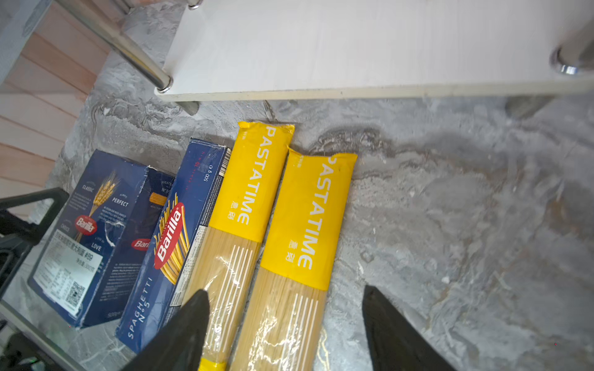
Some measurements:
The gap from the gripper tips to the outer yellow bag seen at (x=279, y=335) is around 15 cm.
The wide Barilla box seen at (x=83, y=276) lies ahead of the gripper tips, along the gripper axis, by 12 cm.
